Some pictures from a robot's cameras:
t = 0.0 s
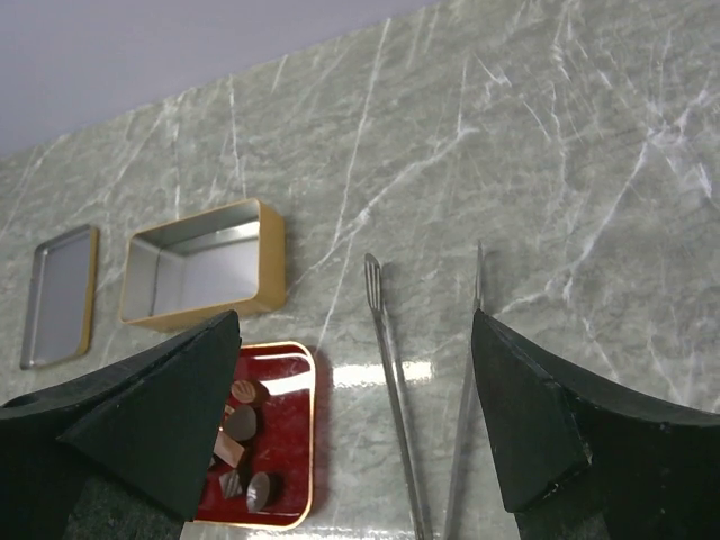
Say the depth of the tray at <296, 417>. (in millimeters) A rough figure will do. 436
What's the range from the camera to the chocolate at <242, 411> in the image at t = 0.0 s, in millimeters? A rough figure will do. 441
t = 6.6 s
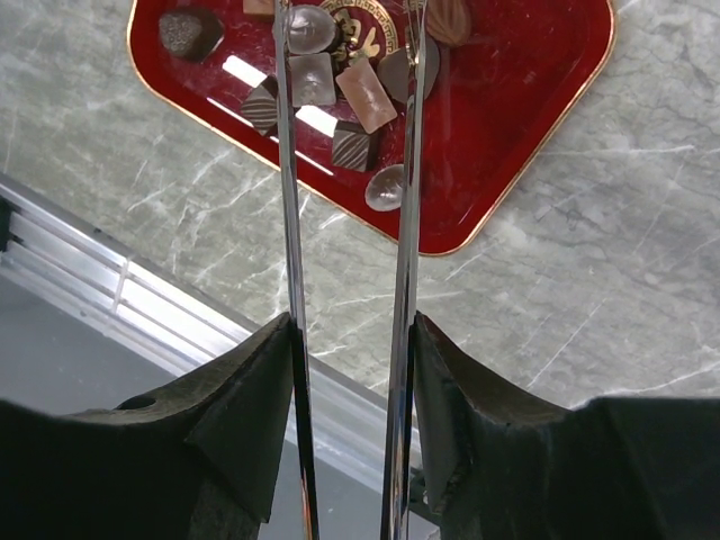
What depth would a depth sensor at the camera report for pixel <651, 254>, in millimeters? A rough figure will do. 270
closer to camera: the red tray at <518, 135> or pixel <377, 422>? red tray at <518, 135>
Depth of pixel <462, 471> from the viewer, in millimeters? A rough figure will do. 66
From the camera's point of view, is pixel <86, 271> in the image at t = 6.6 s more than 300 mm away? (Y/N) Y
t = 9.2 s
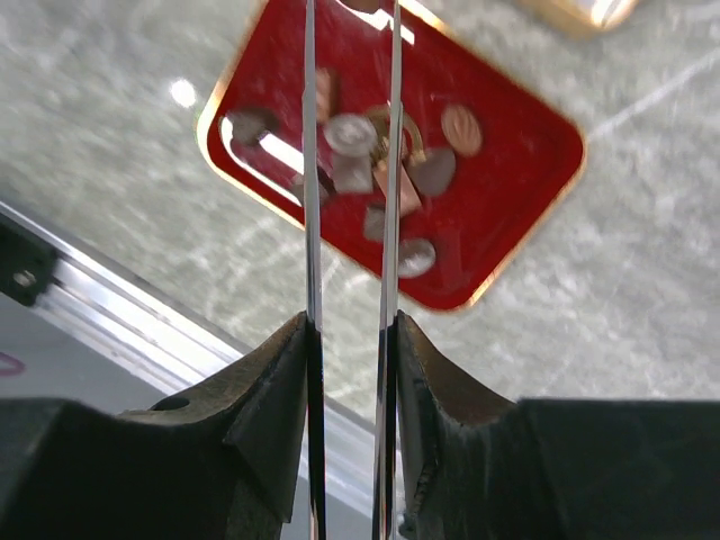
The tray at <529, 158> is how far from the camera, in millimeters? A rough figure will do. 311
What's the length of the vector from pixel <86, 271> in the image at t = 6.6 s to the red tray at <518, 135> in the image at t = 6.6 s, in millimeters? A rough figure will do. 355
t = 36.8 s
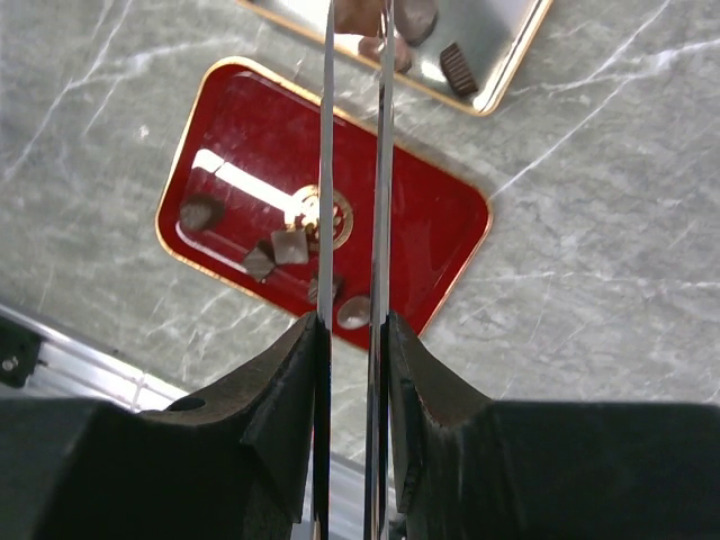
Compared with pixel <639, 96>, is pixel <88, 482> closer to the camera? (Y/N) Y
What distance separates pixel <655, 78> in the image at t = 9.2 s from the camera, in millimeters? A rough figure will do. 286
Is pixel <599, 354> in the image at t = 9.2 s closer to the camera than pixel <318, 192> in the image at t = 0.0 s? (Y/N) Y
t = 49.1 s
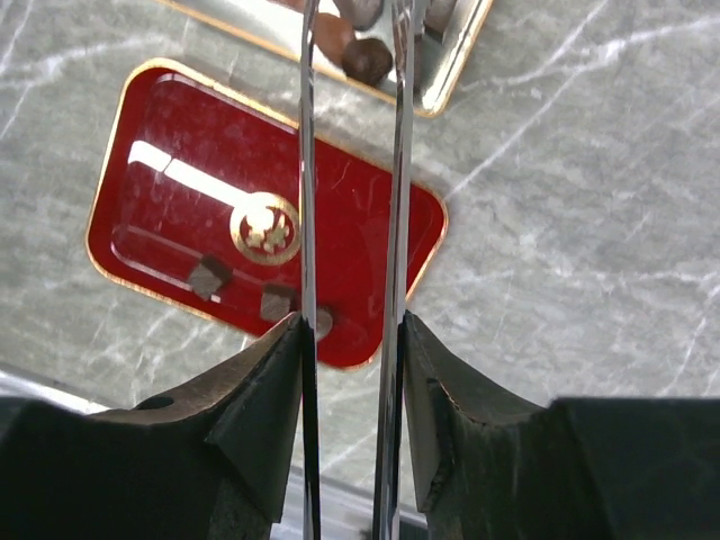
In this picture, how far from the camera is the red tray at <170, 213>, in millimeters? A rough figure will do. 336
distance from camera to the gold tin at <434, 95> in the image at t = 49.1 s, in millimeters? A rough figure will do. 304
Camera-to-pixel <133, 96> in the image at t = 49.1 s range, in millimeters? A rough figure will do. 294
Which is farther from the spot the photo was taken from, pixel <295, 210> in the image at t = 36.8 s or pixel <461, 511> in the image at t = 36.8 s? pixel <295, 210> in the image at t = 36.8 s
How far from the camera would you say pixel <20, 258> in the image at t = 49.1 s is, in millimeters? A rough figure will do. 353
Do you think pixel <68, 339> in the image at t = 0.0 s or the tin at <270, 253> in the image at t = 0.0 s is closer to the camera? tin at <270, 253> in the image at t = 0.0 s
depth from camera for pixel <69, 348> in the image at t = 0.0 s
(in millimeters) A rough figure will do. 588
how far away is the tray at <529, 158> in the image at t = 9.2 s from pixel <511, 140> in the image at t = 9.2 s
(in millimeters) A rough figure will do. 18
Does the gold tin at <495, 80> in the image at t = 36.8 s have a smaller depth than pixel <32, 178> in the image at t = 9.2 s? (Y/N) Y
